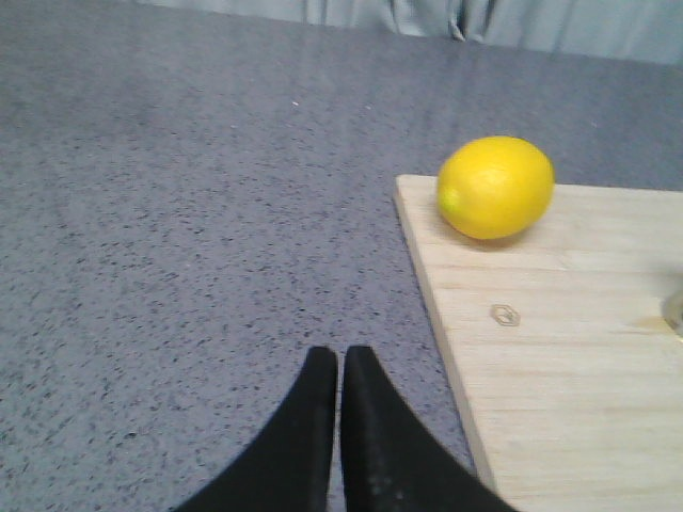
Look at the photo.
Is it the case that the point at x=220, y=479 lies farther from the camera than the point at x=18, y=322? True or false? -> false
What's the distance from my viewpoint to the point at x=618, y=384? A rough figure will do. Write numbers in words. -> two hundred eighty-seven millimetres
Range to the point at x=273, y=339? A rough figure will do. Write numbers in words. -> two hundred ninety-eight millimetres
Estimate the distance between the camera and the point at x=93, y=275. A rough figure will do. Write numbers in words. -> three hundred fourteen millimetres
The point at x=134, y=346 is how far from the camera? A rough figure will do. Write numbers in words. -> two hundred eighty-three millimetres
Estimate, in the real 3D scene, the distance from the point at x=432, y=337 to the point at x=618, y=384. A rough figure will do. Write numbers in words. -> one hundred one millimetres
